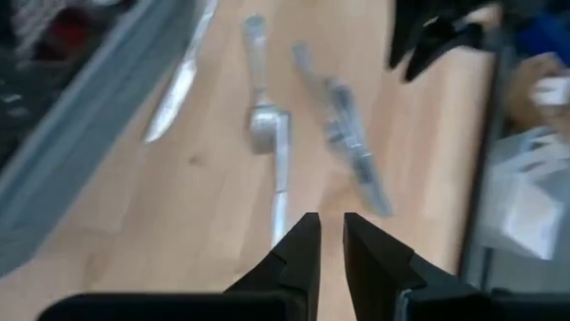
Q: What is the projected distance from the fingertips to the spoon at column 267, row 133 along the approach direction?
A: 32.4 centimetres or so.
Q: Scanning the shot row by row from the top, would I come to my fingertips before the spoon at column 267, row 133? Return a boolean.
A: False.
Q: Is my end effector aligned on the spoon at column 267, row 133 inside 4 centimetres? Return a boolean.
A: False
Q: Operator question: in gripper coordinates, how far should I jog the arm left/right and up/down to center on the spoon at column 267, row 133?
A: You'd move 5.6 centimetres to the left and 4.2 centimetres down.
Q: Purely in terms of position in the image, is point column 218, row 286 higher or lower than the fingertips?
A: Point column 218, row 286 is lower in the image.
